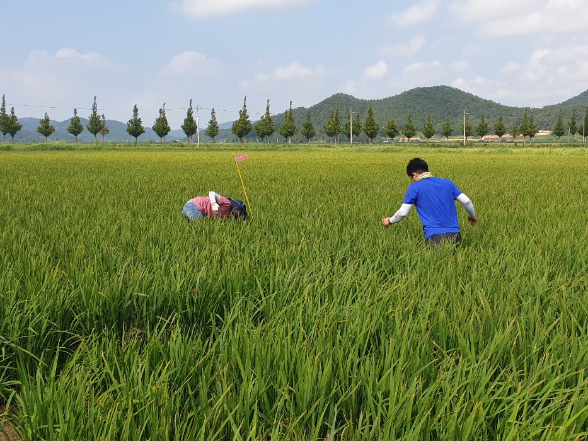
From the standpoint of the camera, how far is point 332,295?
8.88 ft

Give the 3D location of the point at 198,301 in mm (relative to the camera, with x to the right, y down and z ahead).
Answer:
(-497, 424, 2716)

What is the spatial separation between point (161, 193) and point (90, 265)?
567 cm

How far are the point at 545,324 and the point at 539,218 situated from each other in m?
3.96

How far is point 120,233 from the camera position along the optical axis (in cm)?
458

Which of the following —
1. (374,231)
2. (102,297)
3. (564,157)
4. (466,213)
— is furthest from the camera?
(564,157)

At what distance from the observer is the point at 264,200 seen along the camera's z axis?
7484 mm

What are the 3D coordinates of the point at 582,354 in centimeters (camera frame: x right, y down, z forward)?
(98, 46, 174)

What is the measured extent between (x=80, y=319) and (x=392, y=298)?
1.51 metres

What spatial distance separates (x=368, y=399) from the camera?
1478 mm

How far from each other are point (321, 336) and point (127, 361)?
0.68 meters

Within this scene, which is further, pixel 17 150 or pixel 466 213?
pixel 17 150

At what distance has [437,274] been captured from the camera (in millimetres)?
3029

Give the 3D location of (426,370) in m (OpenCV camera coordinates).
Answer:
(0.45, 0.50, 1.73)

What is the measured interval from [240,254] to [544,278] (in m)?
1.87

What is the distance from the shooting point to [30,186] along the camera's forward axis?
9504 mm

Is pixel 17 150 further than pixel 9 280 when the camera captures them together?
Yes

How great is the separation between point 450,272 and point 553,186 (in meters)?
8.45

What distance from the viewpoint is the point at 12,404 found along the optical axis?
2048mm

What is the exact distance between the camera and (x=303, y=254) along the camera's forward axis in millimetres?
3560

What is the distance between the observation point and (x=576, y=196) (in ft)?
27.2

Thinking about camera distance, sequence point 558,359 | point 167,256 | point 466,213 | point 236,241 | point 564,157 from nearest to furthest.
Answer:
point 558,359 < point 167,256 < point 236,241 < point 466,213 < point 564,157

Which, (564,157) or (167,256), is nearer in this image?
(167,256)
